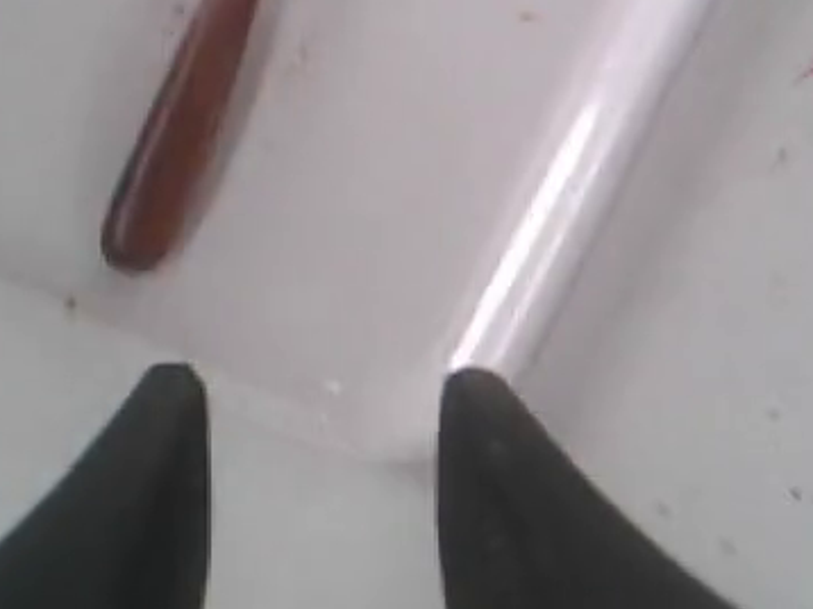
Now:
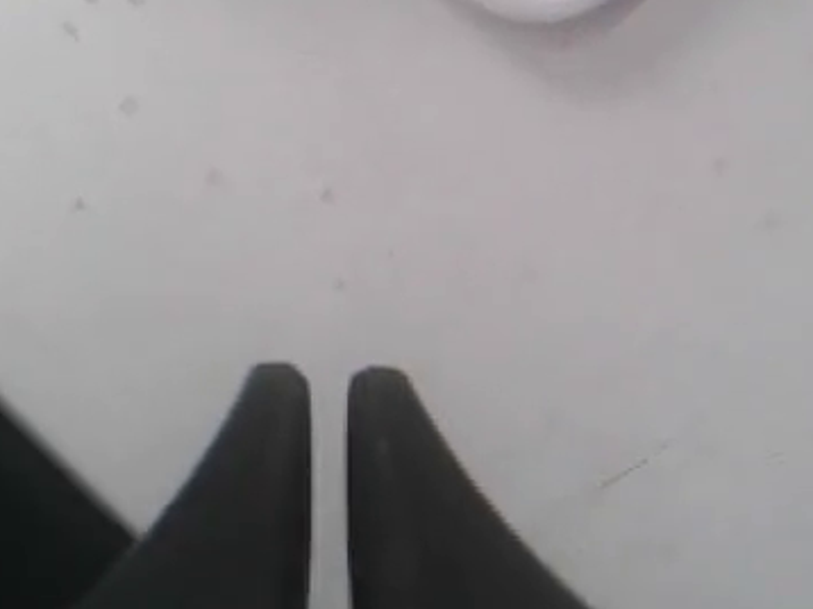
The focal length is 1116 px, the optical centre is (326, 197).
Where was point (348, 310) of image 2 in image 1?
out of view
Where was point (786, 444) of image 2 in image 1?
out of view
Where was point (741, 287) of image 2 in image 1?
out of view
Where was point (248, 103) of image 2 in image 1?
out of view
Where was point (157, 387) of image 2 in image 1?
out of view
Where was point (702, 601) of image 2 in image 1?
out of view
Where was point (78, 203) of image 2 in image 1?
out of view
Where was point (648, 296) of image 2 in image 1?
out of view
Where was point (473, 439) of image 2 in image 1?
out of view
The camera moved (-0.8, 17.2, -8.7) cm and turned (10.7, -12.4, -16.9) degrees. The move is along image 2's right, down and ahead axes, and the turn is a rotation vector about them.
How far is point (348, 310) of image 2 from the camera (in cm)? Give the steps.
Match in image 1: out of view, so can't triangulate
Depth by eye ≈ 31.4 cm
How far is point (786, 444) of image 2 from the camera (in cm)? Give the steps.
Match in image 1: out of view, so can't triangulate
Depth by eye ≈ 30.5 cm
